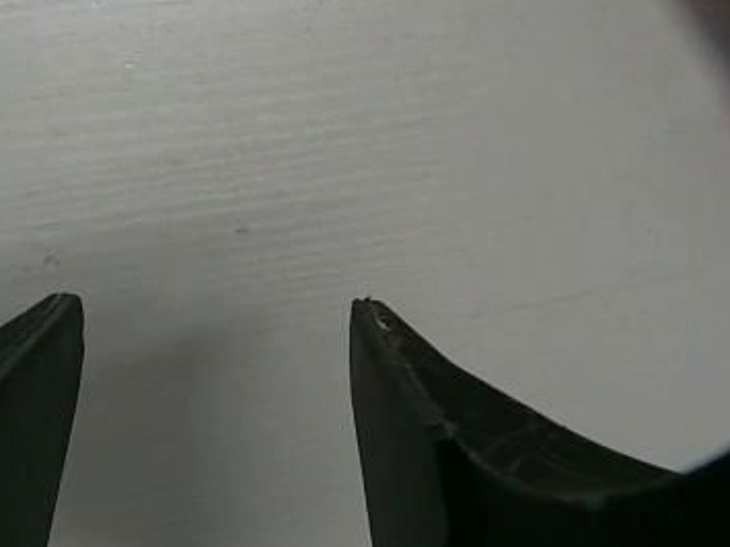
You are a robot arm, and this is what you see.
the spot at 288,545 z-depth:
25.9 cm
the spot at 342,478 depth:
25.8 cm
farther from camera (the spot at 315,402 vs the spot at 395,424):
the spot at 315,402
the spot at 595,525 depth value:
4.8 cm
